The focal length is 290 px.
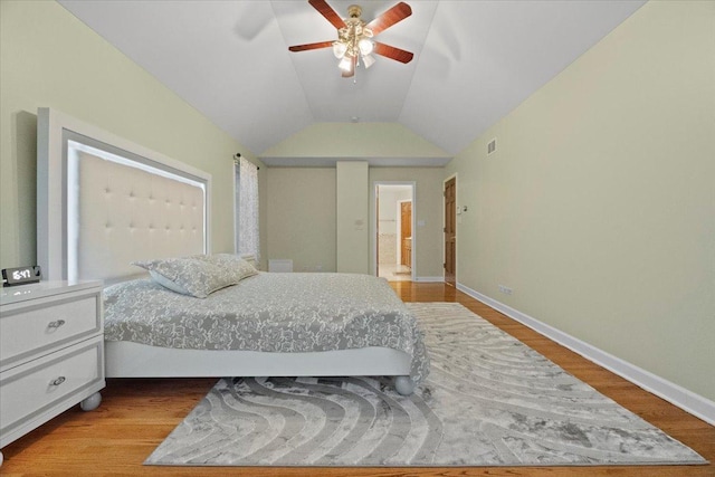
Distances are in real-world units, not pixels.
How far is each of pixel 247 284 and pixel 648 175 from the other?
110 inches

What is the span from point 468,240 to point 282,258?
350 cm

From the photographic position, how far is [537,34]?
231 centimetres

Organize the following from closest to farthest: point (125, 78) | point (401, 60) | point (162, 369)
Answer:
point (162, 369) → point (125, 78) → point (401, 60)

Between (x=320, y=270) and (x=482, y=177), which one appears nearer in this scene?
(x=482, y=177)

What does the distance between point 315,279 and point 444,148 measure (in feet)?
12.1

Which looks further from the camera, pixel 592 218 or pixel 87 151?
pixel 592 218

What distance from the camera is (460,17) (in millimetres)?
2559

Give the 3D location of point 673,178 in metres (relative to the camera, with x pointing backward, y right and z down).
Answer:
(-1.63, 1.74, -0.33)

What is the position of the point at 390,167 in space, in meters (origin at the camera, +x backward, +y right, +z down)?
(-5.92, 0.66, -1.44)

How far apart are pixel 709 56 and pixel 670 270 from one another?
43.2 inches

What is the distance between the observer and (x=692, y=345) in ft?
5.05

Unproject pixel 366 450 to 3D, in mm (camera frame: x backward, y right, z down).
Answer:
(-1253, 40, 902)

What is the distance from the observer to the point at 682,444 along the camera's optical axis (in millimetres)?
1288

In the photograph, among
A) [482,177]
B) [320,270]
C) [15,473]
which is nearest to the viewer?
[15,473]

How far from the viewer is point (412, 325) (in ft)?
5.35

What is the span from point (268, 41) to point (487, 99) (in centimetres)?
243

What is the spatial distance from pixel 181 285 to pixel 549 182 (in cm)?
306

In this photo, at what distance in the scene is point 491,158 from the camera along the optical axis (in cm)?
382

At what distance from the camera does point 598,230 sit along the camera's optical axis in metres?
2.13

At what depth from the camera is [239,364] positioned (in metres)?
1.64

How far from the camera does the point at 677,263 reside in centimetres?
161

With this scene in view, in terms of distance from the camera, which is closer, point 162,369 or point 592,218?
point 162,369
